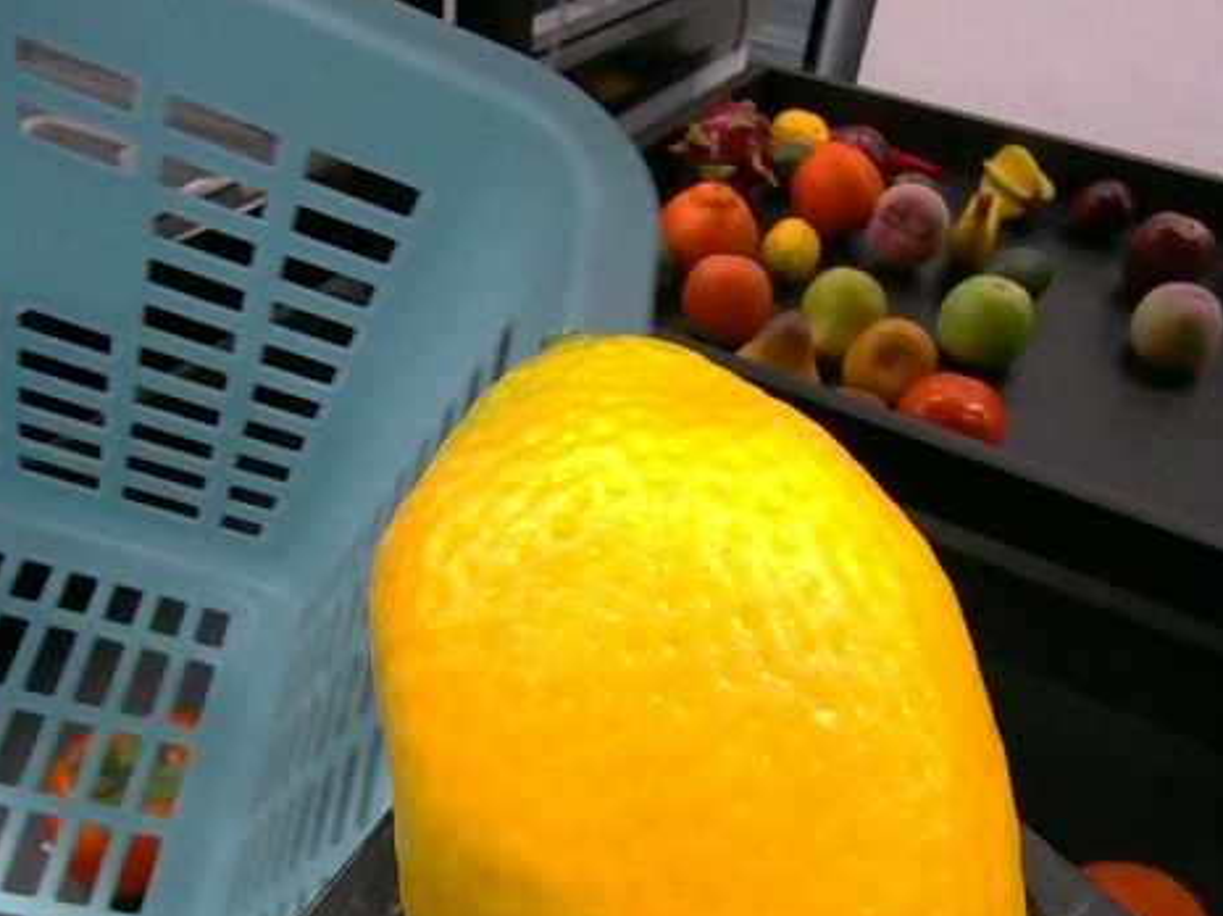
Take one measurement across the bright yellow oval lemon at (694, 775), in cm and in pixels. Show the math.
Real span ≈ 4.4 cm
Edge pixels: (393, 808), (1000, 742)
Span in pixels = √((1000 - 393)² + (808 - 742)²) = 611 px
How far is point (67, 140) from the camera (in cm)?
23.3
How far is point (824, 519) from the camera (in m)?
0.075
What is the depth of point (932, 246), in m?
1.031
